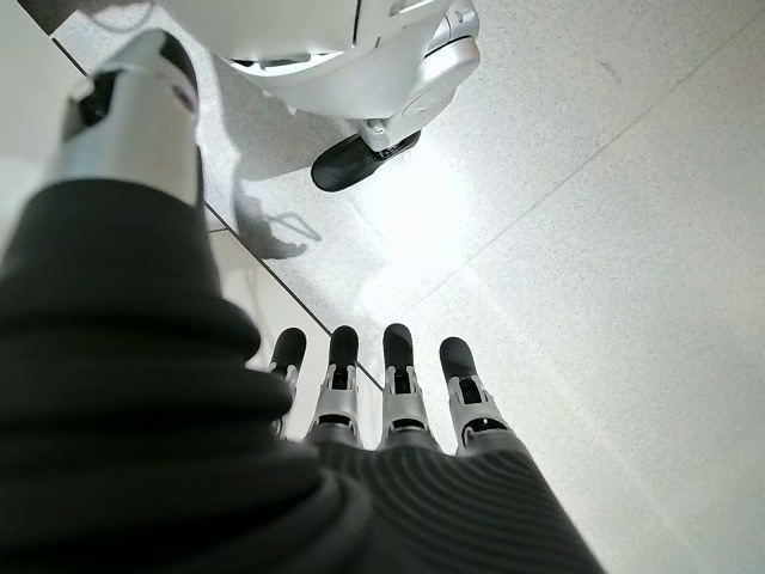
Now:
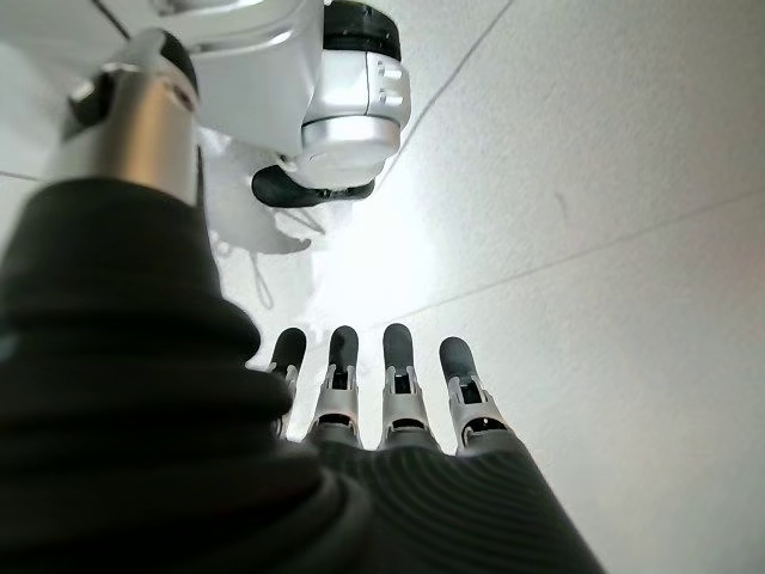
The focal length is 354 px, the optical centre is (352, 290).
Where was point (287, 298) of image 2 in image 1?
[378, 267]
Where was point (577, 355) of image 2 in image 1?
[676, 212]
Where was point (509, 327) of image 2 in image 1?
[599, 211]
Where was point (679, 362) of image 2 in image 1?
out of view
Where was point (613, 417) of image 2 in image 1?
[731, 259]
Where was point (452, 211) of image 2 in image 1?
[503, 123]
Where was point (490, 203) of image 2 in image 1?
[538, 100]
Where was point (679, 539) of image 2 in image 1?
out of view
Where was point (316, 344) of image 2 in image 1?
[419, 299]
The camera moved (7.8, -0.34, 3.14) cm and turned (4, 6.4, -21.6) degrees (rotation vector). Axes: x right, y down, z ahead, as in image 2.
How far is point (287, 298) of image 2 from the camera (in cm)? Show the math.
Match in image 1: (378, 267)
Lens distortion: small
Corrected for the turn = (378, 267) rotated by (-4, -6.4, 21.6) degrees = (341, 295)
Parallax in x = 341 - 287 = 54 px
Pixels from centre = 341 - 352 = -11 px
Depth = (focal length * move right - pixels from centre * move ahead) / parallax = (354 * 7.8 - (-11) * 3.14) / 54 = (2761.2 - (-34.54)) / 54 = 2795.74 / 54 = 51.8 cm
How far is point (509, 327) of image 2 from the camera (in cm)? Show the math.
Match in image 1: (599, 211)
Lens distortion: small
Corrected for the turn = (599, 211) rotated by (-4, -6.4, 21.6) degrees = (550, 323)
Parallax in x = 550 - 509 = 41 px
Pixels from centre = 550 - 352 = 198 px
Depth = (focal length * move right - pixels from centre * move ahead) / parallax = (354 * 7.8 - 198 * 3.14) / 41 = (2761.2 - 621.72) / 41 = 2139.48 / 41 = 52.2 cm
